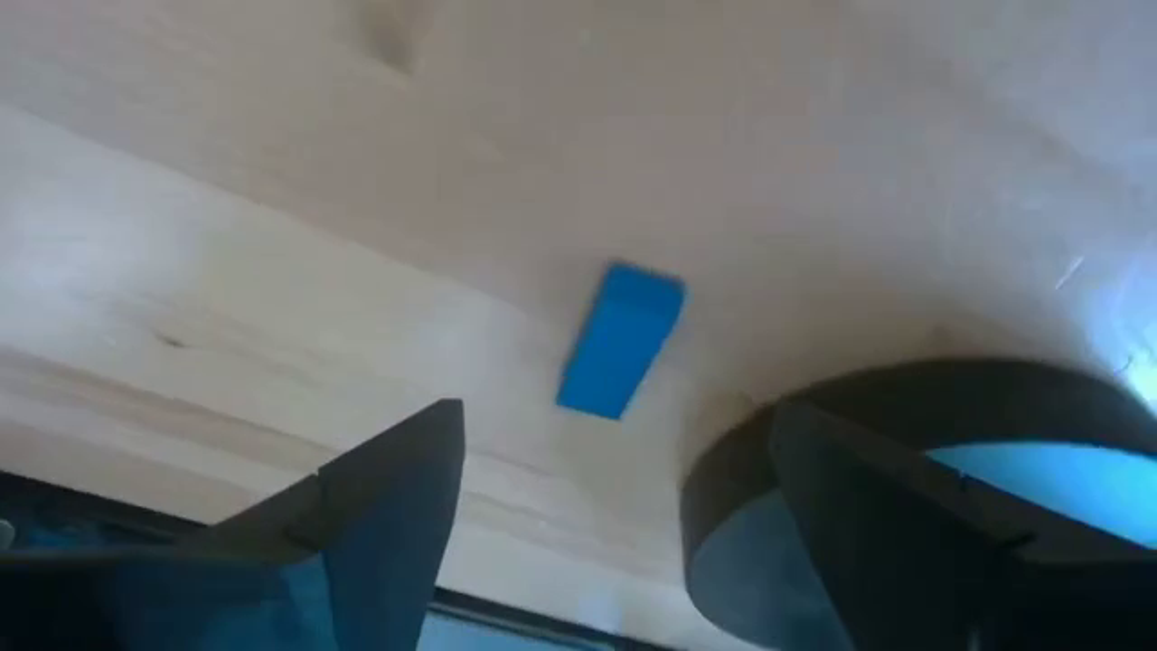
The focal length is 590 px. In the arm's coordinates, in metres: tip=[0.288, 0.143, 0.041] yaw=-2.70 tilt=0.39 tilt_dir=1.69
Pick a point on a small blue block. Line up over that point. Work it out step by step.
Small blue block: pixel (619, 340)
Spot straight below the gripper: (644, 273)
Offset right in the picture ~ -0.005 m
Offset up in the picture ~ -0.021 m
Picture right, in the arm's axes = (cos(yaw), sin(yaw)) = (cos(-2.70), sin(-2.70)) = (-0.904, -0.427)
Picture up, in the arm's axes = (-sin(yaw), cos(yaw)) = (0.427, -0.904)
Move = offset right * picture right + offset up * picture up = -0.005 * (-0.904, -0.427) + (-0.021) * (0.427, -0.904) = (-0.004, 0.021) m
New position = tip + move = (0.288, 0.143) + (-0.004, 0.021) = (0.284, 0.164) m
Length of the move = sqrt((-0.004)**2 + 0.021**2) = 0.021 m
Lined up already (within 0.02 m)? 0.021 >= 0.02, so no
